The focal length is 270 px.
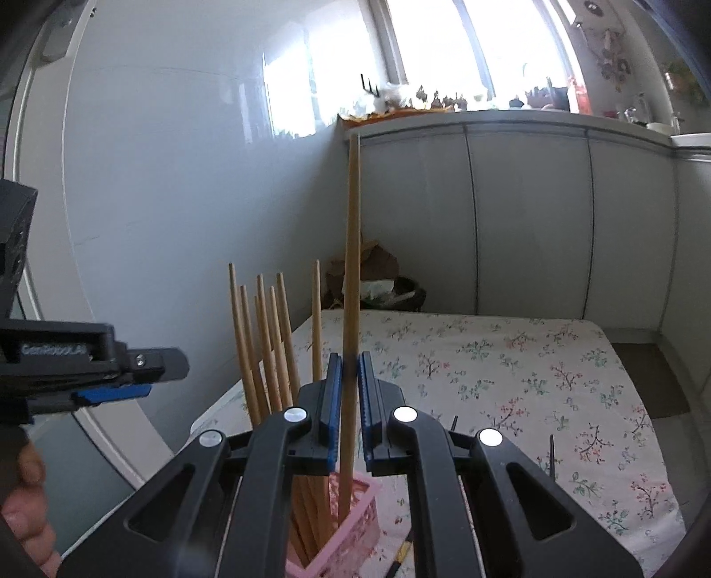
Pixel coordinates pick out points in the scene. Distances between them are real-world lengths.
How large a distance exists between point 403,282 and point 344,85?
0.775 meters

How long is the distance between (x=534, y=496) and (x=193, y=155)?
57.4 cm

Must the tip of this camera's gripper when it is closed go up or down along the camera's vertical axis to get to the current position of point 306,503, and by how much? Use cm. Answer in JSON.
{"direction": "down", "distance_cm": 9.2}

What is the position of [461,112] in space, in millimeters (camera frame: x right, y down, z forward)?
(328, -539, 629)

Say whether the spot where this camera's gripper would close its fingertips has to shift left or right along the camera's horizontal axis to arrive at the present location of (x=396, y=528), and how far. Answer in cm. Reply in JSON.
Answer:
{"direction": "right", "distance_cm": 3.8}

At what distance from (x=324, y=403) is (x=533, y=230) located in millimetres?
851

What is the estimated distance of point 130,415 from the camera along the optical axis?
218 millimetres

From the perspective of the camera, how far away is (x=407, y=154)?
77.4cm

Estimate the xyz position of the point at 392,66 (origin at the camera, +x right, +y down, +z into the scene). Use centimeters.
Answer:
(24.5, -134.3, 117.8)

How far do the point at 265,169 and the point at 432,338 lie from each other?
0.502 meters

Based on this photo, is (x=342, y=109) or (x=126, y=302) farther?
(x=342, y=109)

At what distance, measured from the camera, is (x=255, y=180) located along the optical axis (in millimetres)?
538

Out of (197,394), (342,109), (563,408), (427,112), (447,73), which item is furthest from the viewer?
(447,73)

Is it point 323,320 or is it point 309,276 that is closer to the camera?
point 323,320

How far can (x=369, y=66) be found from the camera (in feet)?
3.268

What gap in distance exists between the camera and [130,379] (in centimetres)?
9.7

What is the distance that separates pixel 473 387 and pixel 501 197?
24.85 inches

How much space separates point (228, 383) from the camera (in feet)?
1.644

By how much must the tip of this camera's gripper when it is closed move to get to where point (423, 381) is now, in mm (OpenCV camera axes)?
(96, 79, 217)

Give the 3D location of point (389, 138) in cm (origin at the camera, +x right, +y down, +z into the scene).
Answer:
(12.4, -50.2, 77.6)

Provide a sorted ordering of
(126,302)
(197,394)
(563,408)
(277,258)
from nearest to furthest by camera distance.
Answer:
(563,408) < (126,302) < (197,394) < (277,258)

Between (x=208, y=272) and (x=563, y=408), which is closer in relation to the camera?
(x=563, y=408)

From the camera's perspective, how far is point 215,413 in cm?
32.6

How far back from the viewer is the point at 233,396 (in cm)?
36.0

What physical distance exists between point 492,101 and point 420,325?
4.361 feet

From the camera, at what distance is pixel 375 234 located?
0.938 metres

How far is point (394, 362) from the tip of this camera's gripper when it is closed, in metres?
0.280
